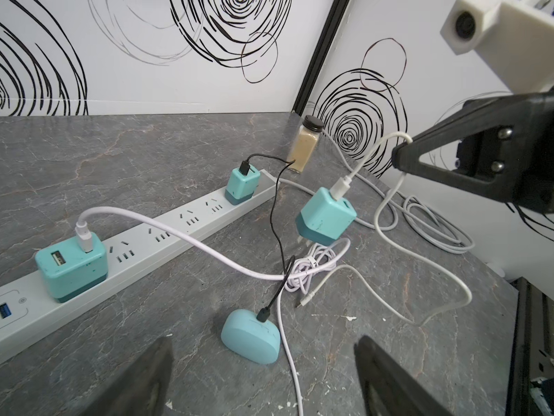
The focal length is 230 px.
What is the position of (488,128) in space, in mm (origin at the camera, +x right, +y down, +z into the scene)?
(141, -50, 166)

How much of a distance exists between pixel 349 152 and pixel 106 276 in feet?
2.308

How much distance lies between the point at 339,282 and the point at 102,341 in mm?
293

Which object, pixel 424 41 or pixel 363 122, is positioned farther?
pixel 363 122

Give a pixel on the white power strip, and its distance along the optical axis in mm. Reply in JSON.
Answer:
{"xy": [147, 259], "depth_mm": 237}

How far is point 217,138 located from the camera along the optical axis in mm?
506

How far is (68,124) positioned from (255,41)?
448 millimetres

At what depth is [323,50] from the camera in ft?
2.351

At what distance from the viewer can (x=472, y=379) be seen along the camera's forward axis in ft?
1.052

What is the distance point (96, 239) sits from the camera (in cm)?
18.3

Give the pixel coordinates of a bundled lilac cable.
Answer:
(312, 266)

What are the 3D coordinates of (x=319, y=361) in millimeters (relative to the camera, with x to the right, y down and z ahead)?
(46, 160, 261)

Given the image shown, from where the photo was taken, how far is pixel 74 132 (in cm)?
36.2

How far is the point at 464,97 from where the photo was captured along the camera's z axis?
54.5 cm

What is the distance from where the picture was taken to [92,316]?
0.685ft

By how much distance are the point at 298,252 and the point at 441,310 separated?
0.805 feet

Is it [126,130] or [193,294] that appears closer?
[193,294]

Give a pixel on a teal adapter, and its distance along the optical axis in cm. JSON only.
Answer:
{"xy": [242, 182], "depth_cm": 31.0}

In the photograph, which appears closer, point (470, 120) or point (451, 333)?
point (470, 120)

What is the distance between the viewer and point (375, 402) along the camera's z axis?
0.265ft
